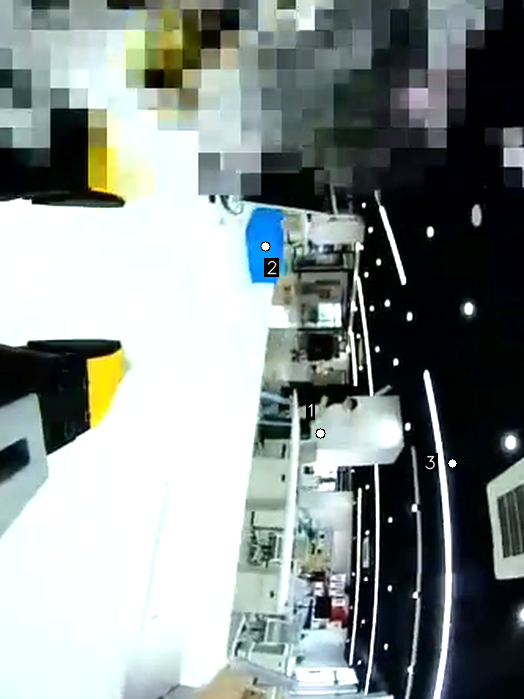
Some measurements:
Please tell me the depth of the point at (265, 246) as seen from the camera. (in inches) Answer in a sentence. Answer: In this image, the depth of the point at (265, 246) is roughly 39.1 in.
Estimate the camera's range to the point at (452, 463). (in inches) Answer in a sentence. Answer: The estimated depth of the point at (452, 463) from the camera is 141.4 in.
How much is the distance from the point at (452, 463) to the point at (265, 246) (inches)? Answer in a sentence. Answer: The direct distance between the point at (452, 463) and the point at (265, 246) works out to 157.0 in.
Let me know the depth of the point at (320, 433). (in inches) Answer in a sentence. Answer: The point at (320, 433) is at a depth of 223.6 in.
